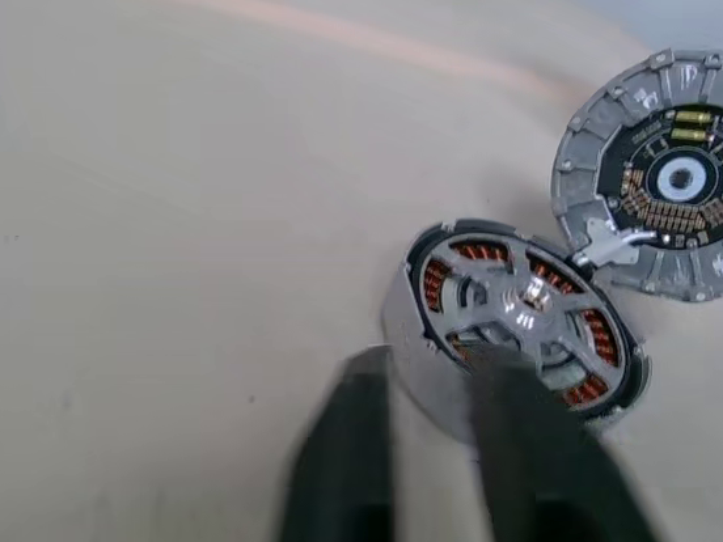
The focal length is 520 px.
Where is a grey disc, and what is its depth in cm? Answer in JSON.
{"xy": [675, 153], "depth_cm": 15.8}
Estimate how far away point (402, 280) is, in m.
0.143
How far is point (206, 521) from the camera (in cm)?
10.4
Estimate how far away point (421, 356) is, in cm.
13.6
